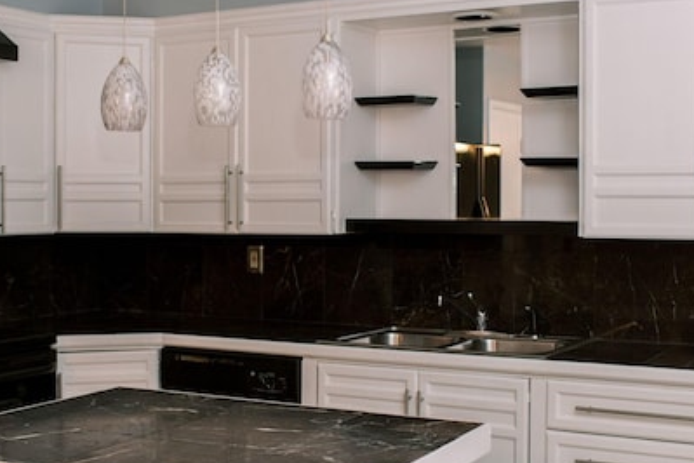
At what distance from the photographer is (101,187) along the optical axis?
4513 millimetres

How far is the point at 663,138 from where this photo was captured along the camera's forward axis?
3.51m

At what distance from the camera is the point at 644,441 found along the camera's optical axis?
129 inches

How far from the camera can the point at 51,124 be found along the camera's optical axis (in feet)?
14.5

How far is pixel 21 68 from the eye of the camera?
4293 millimetres

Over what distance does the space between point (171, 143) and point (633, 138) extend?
6.57ft

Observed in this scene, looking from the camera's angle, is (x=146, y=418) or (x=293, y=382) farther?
(x=293, y=382)

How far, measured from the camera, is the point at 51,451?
2.36m

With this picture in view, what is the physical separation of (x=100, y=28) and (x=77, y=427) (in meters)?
2.34

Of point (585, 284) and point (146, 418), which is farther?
point (585, 284)

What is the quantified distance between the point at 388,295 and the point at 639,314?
41.5 inches

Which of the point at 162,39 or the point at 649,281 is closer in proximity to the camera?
the point at 649,281

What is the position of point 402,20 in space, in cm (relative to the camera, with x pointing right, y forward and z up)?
(22, 415, 84)

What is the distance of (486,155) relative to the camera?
415 centimetres

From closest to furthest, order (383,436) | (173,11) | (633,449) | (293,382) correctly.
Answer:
(383,436)
(633,449)
(293,382)
(173,11)

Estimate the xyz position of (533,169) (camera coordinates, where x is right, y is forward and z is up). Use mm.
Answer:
(727, 4061, 241)

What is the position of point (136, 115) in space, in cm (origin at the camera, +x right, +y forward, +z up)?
(-55, 273, 30)

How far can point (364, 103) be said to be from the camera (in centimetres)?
433

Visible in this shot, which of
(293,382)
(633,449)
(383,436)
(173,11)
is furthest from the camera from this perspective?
(173,11)

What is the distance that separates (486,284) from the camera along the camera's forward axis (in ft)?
13.7

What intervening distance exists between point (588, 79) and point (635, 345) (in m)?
0.96

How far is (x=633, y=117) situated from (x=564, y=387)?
95 cm

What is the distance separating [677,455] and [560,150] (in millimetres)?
1299
